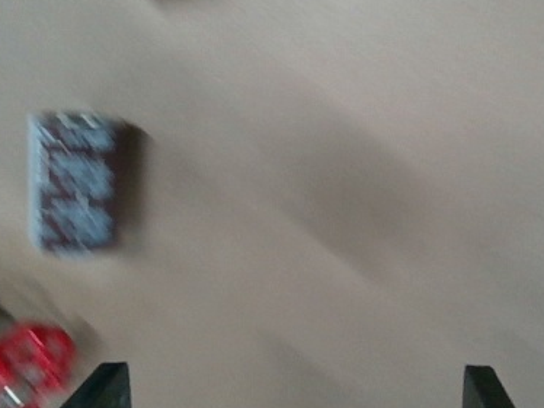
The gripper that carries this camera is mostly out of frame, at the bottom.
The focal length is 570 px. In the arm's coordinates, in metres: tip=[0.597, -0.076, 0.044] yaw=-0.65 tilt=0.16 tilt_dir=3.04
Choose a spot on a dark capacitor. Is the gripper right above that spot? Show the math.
Dark capacitor: at (82, 184)
Spot straight below the gripper: (323, 323)
Gap right in the picture: about -0.079 m
Gap up in the picture: about 0.056 m
Picture right, in the arm's axes = (cos(yaw), sin(yaw)) = (cos(-0.65), sin(-0.65)) = (0.796, -0.605)
Picture up, in the arm's axes = (-sin(yaw), cos(yaw)) = (0.605, 0.796)
Move = gap right * picture right + gap up * picture up = -0.079 * (0.796, -0.605) + 0.056 * (0.605, 0.796) = (-0.029, 0.092) m
Target = tip + move = (0.597, -0.076) + (-0.029, 0.092) = (0.568, 0.016) m
Distance to move = sqrt((-0.029)^2 + 0.092^2) = 0.096 m
Lined up (within 0.02 m)? 0.096 >= 0.02, so no
